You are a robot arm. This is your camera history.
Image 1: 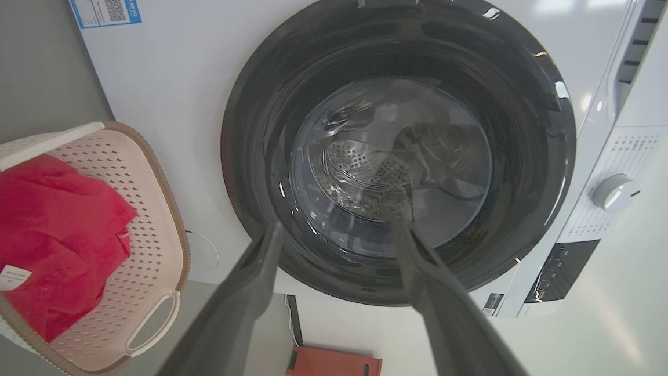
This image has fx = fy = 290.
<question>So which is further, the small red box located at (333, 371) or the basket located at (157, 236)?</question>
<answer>My answer is the small red box.</answer>
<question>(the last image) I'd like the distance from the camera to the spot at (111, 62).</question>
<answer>43.3 cm.</answer>
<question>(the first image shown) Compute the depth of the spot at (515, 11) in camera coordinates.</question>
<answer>Approximately 29.8 cm.</answer>
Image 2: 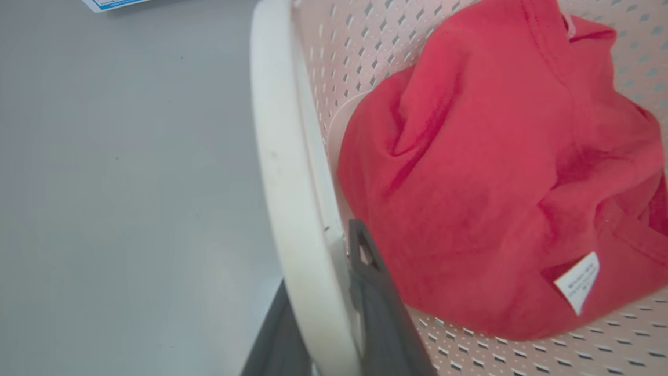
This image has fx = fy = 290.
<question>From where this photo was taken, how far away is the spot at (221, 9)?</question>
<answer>42.5 cm.</answer>
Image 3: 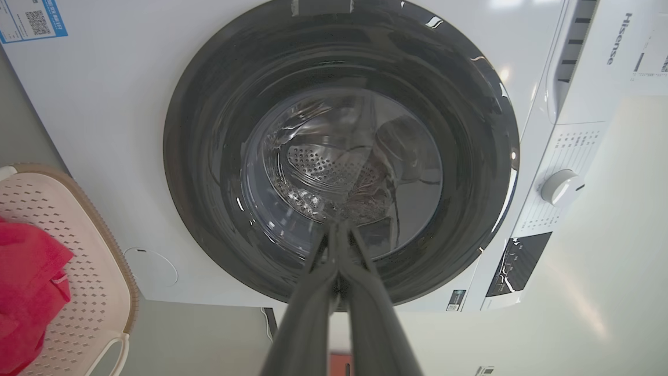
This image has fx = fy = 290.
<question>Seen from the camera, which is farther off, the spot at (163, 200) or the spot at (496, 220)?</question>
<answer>The spot at (163, 200), I'd say.</answer>
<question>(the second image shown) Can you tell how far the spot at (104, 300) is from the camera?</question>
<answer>That's 36.2 cm.</answer>
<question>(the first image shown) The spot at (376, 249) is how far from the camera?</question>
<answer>About 51.0 cm from the camera.</answer>
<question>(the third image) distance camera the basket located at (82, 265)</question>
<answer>Somewhere near 41.6 cm.</answer>
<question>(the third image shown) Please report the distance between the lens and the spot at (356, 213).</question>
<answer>Around 49.0 cm.</answer>
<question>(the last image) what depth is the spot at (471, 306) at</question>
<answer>It's about 54.9 cm away.</answer>
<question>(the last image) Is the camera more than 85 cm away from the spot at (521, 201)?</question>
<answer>No</answer>
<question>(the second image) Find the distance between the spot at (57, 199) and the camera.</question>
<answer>Somewhere near 37.6 cm.</answer>
